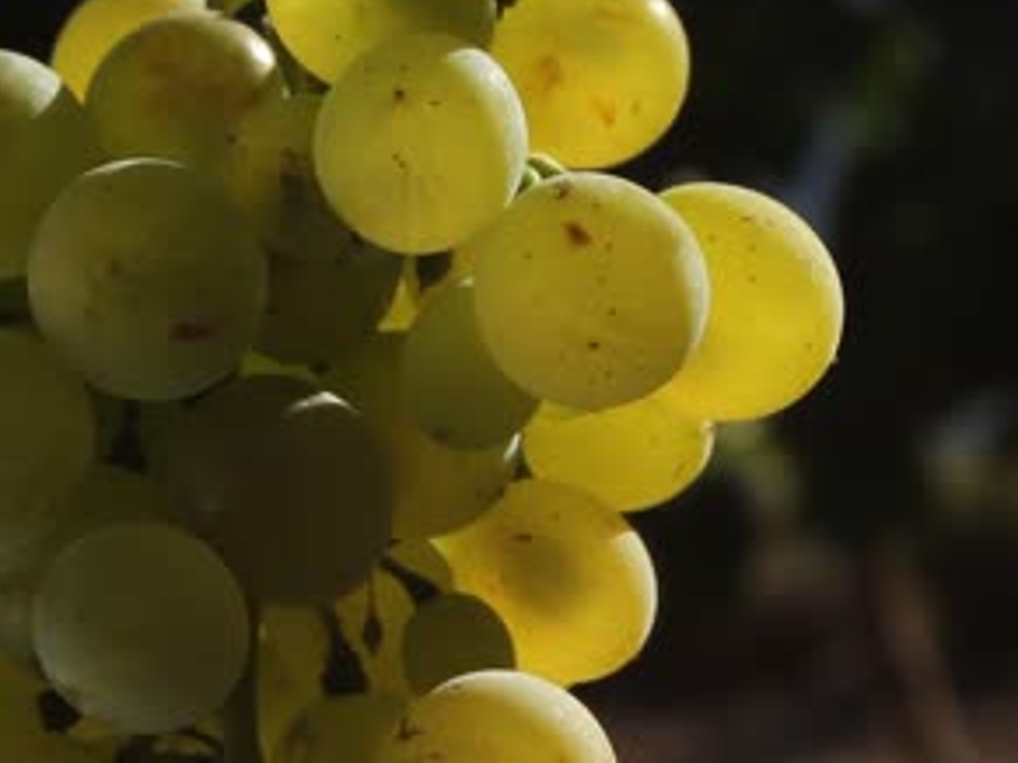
1. depth from camera for the single grape at (148,281)
It's roughly 22.1 centimeters from the lens.
2. Can you tell how far the green grape at (281,484) is from the camera?
Around 22.3 centimeters.
3. distance from camera to the surface at (330,166)?
Close to 22.2 centimeters.
4. Between the green grape at (281,484) and the single grape at (148,281), how far is it?
Estimated: 1.5 centimeters.
5. what depth is the surface at (397,201) at
Looks like 22.2 centimeters.
